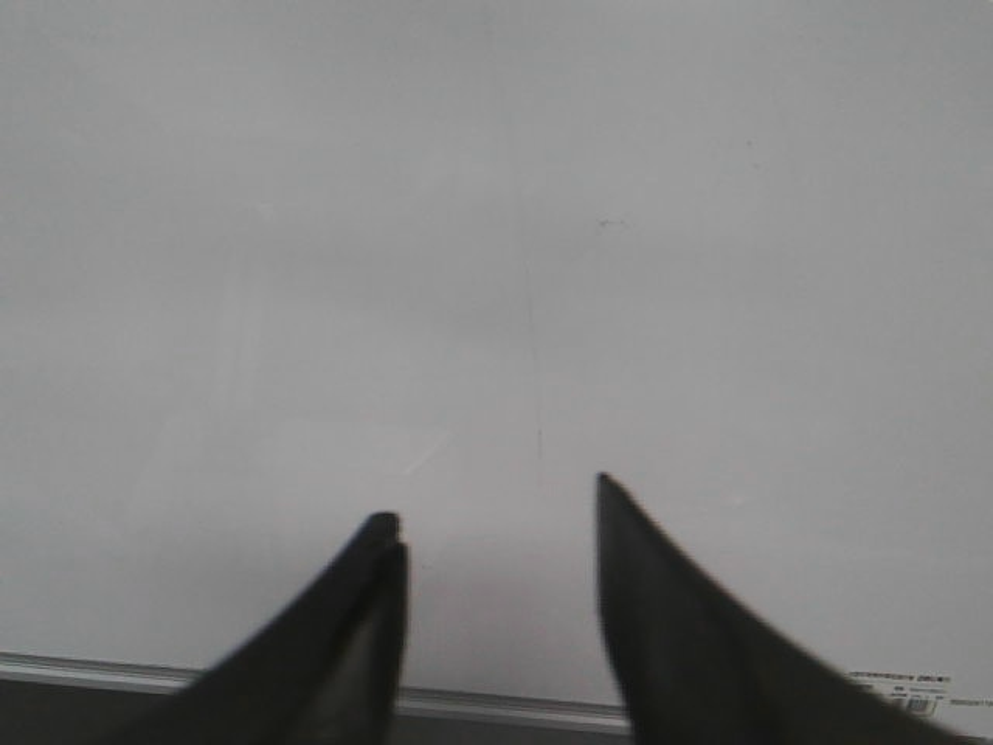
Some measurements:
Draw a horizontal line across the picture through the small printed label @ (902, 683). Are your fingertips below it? no
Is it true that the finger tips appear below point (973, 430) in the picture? yes
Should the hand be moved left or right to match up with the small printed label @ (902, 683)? right
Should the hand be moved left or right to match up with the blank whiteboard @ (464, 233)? left
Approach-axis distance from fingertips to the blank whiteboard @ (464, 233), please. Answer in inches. roughly 7.3 inches
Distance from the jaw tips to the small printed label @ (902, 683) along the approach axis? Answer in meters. roughly 0.196 meters
